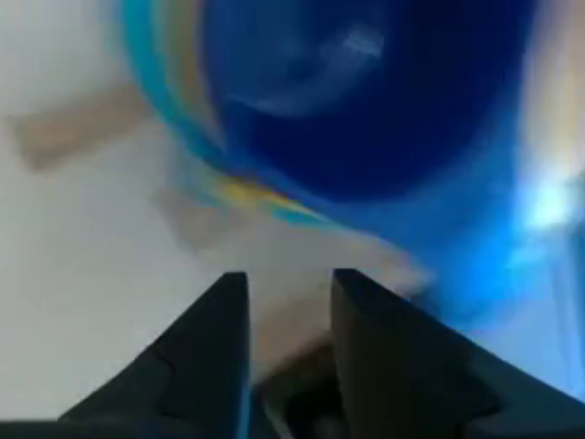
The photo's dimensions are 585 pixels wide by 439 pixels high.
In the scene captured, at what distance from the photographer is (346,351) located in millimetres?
95

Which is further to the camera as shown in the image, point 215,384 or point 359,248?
point 359,248

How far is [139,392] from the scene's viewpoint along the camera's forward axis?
0.064 m

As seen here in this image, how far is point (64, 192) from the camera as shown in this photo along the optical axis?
15.4 centimetres

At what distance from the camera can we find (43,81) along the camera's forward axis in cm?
14.1

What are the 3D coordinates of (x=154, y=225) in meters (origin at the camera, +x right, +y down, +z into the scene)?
(-0.039, 0.002, 0.170)

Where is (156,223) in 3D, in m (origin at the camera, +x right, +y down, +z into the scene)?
(-0.038, 0.001, 0.170)

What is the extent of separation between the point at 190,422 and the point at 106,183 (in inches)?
4.42

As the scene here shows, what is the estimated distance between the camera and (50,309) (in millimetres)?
166

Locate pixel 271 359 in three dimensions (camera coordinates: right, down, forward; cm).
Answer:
(-0.8, 4.6, 21.0)

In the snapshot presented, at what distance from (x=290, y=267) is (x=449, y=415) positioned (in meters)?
0.136

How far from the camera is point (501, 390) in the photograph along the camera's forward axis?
6.7cm

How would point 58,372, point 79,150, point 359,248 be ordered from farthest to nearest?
point 359,248
point 58,372
point 79,150

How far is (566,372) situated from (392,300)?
24.4 cm

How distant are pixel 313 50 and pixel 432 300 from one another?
0.114 meters

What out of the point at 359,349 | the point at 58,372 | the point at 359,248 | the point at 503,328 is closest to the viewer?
the point at 359,349

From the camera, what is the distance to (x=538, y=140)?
0.228 meters

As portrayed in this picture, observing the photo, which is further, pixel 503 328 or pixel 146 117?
pixel 503 328

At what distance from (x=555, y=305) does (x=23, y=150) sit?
225mm

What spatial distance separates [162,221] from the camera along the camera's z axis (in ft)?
0.560

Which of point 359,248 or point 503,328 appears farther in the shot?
point 503,328

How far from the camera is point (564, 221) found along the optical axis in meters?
0.253
